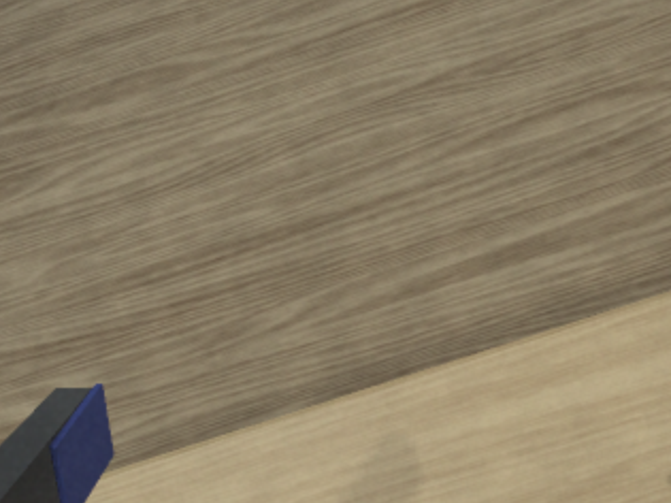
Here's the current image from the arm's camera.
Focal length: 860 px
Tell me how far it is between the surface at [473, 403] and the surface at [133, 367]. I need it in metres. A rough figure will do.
0.96 m
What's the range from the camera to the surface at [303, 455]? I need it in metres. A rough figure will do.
0.28 m
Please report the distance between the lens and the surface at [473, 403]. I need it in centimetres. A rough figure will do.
27 cm
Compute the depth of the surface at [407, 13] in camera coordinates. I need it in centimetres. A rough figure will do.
122 cm
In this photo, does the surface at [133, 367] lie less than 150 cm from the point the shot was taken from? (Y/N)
Y
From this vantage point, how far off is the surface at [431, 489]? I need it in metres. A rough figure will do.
0.27 m
